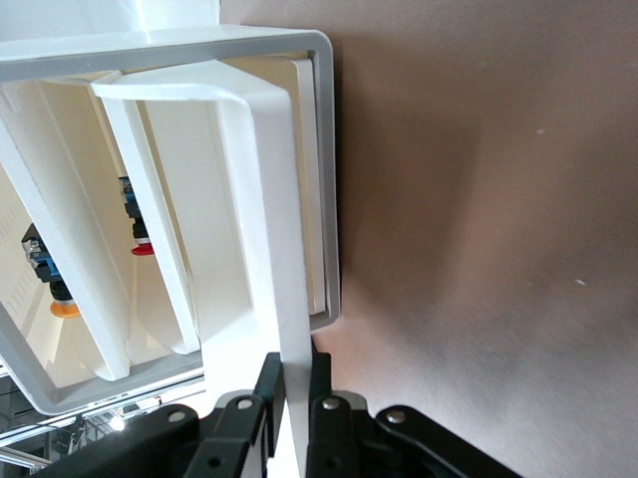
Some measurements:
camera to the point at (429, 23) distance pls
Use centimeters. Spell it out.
Nineteen centimetres
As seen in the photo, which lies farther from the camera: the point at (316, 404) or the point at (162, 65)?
The point at (162, 65)
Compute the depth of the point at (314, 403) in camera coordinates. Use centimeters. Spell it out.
Twelve centimetres
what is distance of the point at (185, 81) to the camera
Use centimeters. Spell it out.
Fourteen centimetres
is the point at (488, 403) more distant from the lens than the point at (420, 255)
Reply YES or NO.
NO
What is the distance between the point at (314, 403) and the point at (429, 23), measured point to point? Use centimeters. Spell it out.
Eighteen centimetres
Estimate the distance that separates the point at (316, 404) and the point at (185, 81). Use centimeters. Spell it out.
Twelve centimetres
